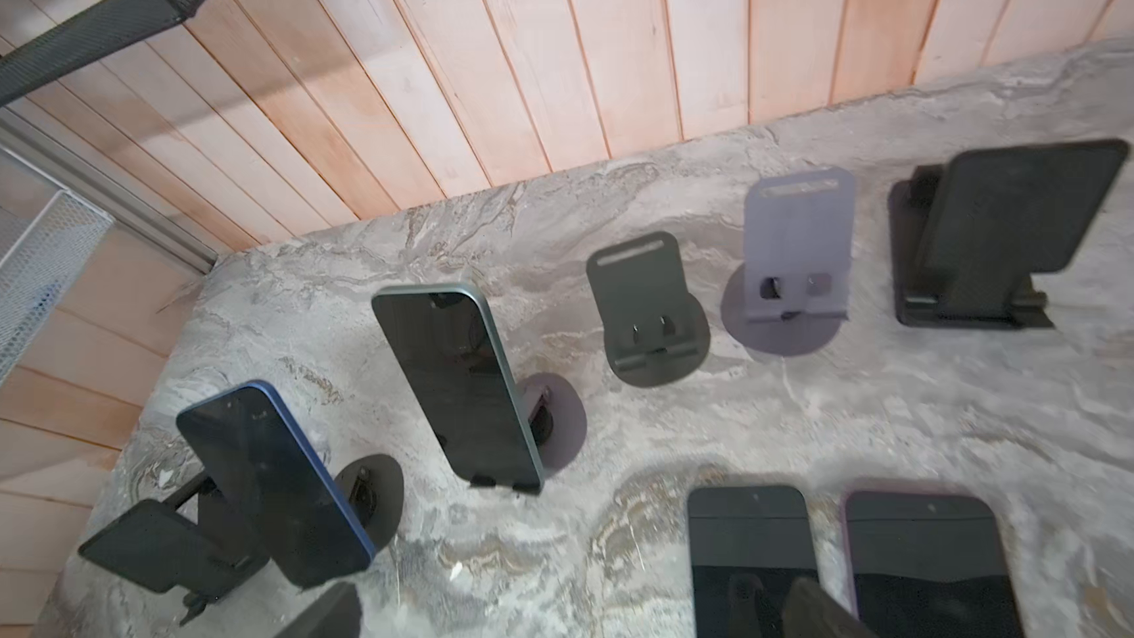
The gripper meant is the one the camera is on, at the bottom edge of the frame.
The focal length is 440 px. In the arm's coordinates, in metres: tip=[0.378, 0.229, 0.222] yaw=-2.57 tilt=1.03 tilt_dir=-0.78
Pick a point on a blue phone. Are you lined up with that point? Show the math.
Blue phone: pixel (240, 428)
Going straight down, the gripper lands at: (696, 624)
Offset right in the picture: about -0.261 m
Offset up in the picture: about 0.101 m
Picture right, in the arm's axes = (cos(yaw), sin(yaw)) = (cos(-2.57), sin(-2.57)) = (-0.841, -0.541)
Picture up, in the arm's axes = (-sin(yaw), cos(yaw)) = (0.541, -0.841)
Move = offset right * picture right + offset up * picture up = -0.261 * (-0.841, -0.541) + 0.101 * (0.541, -0.841) = (0.274, 0.056) m
Goal = tip + move = (0.378, 0.229) + (0.274, 0.056) = (0.652, 0.285) m
Distance to move = sqrt(0.274^2 + 0.056^2) = 0.280 m
Lined up (within 0.02 m)? 0.280 >= 0.02, so no
